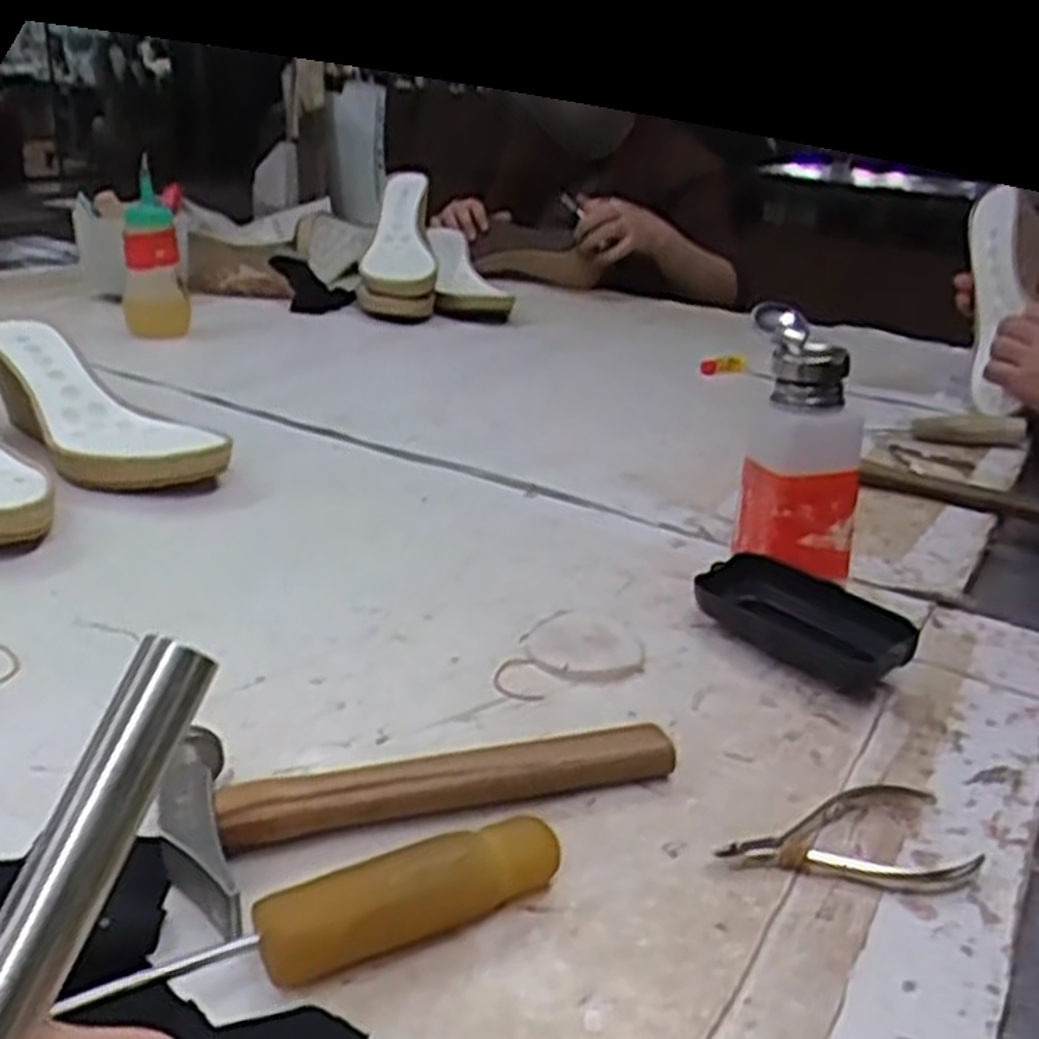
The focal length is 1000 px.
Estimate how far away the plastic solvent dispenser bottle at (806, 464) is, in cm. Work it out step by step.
Edge pixels: (797, 314), (766, 557)
Physical size ~ 13.9 cm
Size in the image = sqrt((797 - 766)**2 + (557 - 314)**2) = 245 px
Depth = focal length * physical size / size in the image = 1000 * 13.9 / 245 = 56.7 cm
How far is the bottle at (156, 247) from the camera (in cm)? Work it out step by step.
Edge pixels: (144, 153), (175, 338)
Physical size ~ 18.4 cm
Size in the image = sqrt((175 - 144)**2 + (338 - 153)**2) = 188 px
Depth = focal length * physical size / size in the image = 1000 * 18.4 / 188 = 97.9 cm
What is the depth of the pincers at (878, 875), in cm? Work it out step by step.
Edge pixels: (732, 841), (967, 882)
Physical size ~ 9.1 cm
Size in the image = sqrt((967 - 732)**2 + (882 - 841)**2) = 239 px
Depth = focal length * physical size / size in the image = 1000 * 9.1 / 239 = 38.1 cm
